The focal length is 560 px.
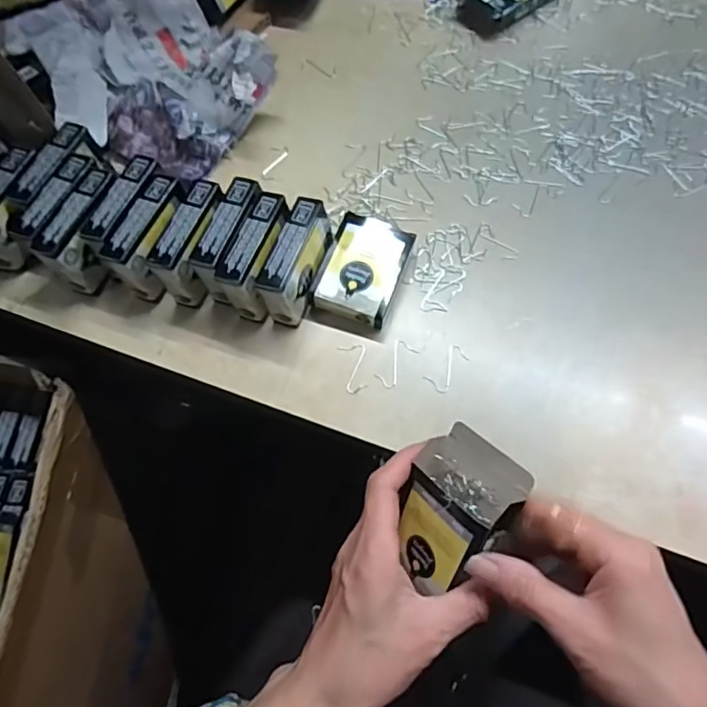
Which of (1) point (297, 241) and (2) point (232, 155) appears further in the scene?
(2) point (232, 155)

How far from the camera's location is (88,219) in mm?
381

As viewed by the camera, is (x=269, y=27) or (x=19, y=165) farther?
(x=269, y=27)

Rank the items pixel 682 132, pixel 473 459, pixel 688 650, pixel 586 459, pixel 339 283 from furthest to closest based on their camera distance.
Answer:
pixel 682 132
pixel 339 283
pixel 586 459
pixel 473 459
pixel 688 650

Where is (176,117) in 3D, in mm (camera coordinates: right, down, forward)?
(-140, -190, 449)

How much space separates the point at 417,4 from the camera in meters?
0.523

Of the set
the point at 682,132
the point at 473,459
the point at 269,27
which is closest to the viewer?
the point at 473,459

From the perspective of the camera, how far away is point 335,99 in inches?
19.22

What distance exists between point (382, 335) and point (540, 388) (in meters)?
0.115

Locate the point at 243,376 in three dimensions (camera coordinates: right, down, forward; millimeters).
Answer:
(-74, 15, 389)

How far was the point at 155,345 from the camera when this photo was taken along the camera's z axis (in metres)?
0.401

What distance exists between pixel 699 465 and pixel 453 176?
27.7cm

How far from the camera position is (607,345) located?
0.380 meters

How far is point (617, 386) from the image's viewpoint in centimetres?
36.6

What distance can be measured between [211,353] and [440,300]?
16.7 centimetres

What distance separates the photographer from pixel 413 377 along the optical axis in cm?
38.1

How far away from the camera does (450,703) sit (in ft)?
1.613

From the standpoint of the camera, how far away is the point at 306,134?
0.478m

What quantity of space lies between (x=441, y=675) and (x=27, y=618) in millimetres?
332

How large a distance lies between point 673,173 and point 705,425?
0.690 feet

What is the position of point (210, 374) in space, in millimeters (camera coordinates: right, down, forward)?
(-97, 14, 392)

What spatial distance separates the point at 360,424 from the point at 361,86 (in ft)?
1.023

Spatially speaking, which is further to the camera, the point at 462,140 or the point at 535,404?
the point at 462,140
